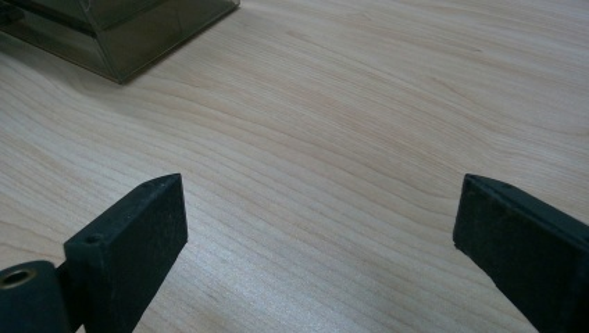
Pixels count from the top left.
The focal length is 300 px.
Identify the one closer to the camera: point (588, 200) or the box at (118, 28). Tell me briefly.
Looking at point (588, 200) and the box at (118, 28), what sits nearer the lens is point (588, 200).

quick q: point (328, 36) under 4.3in from the cam?
no

Please estimate how far the box at (118, 28) lies from point (328, 36). Tell me briefly.
As the crow flies, the box at (118, 28) to point (328, 36) is 5.8in.

Depth-wise, how much farther is point (543, 47) than point (191, 199)? Tell me briefly.
The additional distance from the camera to point (543, 47), beyond point (191, 199), is 3.8in.

Please compute the straight-line distance between point (260, 110) and point (421, 183). Tell me briefly.
Between point (260, 110) and point (421, 183), the distance is 4.0in.

How far into the scene is point (79, 199), counting from the camera? Tell me briefly.
From where the picture was taken, point (79, 199) is about 5.7in away.

